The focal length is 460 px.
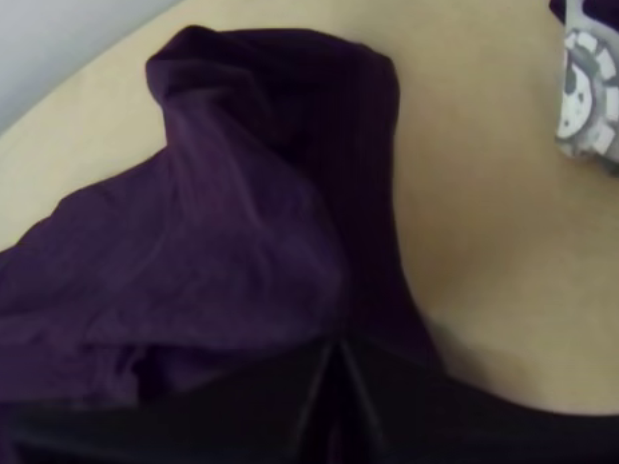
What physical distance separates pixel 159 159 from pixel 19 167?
21.9cm

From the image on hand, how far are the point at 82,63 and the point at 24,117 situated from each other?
0.273 ft

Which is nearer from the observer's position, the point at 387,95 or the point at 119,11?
the point at 387,95

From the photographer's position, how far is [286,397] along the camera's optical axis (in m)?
0.06

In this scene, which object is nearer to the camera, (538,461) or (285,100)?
(538,461)

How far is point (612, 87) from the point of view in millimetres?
133

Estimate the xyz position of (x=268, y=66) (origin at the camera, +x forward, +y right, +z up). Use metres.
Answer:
(0.218, -0.021, 0.082)

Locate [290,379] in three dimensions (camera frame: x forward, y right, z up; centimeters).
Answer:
(7.1, -0.3, -2.3)

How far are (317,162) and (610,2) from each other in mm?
147

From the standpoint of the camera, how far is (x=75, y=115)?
0.35 meters

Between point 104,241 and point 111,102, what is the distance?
0.12 meters

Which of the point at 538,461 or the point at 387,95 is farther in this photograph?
the point at 387,95

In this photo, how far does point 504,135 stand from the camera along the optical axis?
0.20 meters

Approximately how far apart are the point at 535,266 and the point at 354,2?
7.12 inches

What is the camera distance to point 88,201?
0.961 ft

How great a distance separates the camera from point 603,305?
6.55 inches

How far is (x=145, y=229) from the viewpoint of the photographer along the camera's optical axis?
0.27 meters

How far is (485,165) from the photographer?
20.0cm

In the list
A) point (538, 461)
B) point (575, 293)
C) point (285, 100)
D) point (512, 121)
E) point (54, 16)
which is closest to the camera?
point (538, 461)

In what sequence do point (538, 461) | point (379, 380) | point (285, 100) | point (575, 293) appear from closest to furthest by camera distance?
point (538, 461) → point (379, 380) → point (575, 293) → point (285, 100)

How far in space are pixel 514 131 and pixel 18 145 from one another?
17.29 inches

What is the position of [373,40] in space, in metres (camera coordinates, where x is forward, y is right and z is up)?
(0.237, 0.034, 0.106)

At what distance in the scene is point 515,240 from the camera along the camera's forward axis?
189 mm
